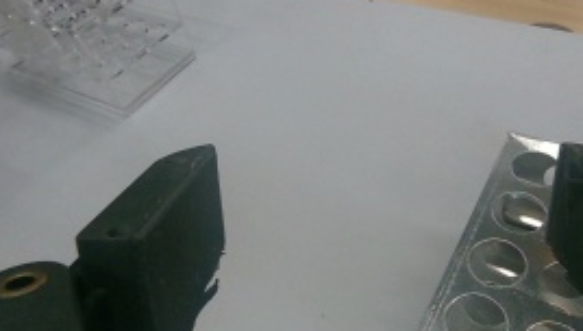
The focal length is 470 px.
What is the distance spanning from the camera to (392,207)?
10.43 inches

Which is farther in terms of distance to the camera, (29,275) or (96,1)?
(96,1)

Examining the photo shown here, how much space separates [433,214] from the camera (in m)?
0.256

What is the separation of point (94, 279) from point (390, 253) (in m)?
0.192

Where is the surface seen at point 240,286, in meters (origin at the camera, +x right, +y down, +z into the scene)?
(-0.026, 0.063, 0.251)

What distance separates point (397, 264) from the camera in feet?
0.788

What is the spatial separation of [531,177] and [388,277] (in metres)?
0.093

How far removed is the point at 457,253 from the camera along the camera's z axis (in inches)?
6.13

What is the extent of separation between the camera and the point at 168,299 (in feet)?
0.256

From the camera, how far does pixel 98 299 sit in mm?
72

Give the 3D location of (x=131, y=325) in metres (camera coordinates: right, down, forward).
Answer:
(-0.024, 0.024, 0.074)

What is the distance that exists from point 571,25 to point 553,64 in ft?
0.301

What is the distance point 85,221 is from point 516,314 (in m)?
0.257

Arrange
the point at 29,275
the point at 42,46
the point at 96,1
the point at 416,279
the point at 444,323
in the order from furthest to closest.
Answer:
1. the point at 42,46
2. the point at 96,1
3. the point at 416,279
4. the point at 444,323
5. the point at 29,275

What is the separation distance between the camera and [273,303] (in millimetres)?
240

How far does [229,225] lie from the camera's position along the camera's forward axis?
280 mm

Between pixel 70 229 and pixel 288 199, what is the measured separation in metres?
0.133

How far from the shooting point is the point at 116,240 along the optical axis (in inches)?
2.79

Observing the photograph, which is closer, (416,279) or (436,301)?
(436,301)

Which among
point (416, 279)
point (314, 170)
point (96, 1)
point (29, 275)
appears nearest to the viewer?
point (29, 275)

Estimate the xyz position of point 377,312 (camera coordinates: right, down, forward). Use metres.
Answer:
(0.042, 0.072, 0.225)

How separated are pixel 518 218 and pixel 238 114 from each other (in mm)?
228

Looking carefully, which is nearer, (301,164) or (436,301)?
(436,301)
